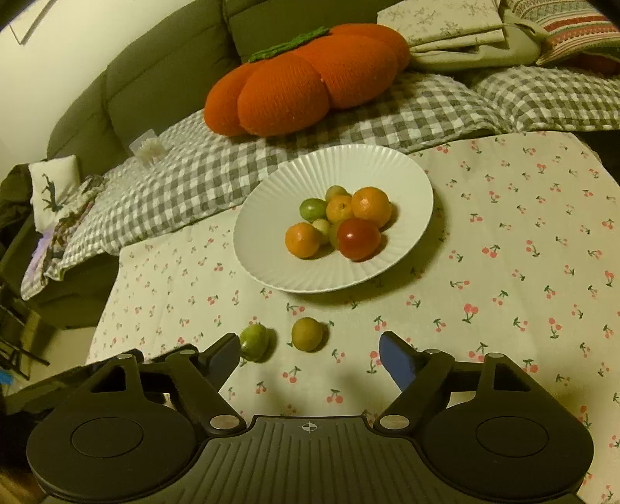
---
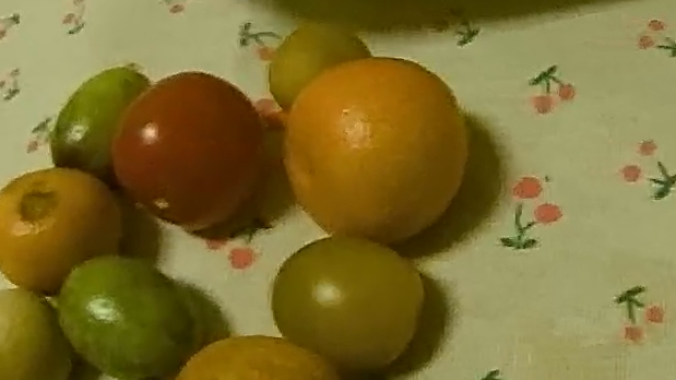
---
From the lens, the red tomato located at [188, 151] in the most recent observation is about 0.191m away.
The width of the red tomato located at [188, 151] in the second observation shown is 0.037m.
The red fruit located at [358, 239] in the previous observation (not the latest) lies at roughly 0.241m from the camera.
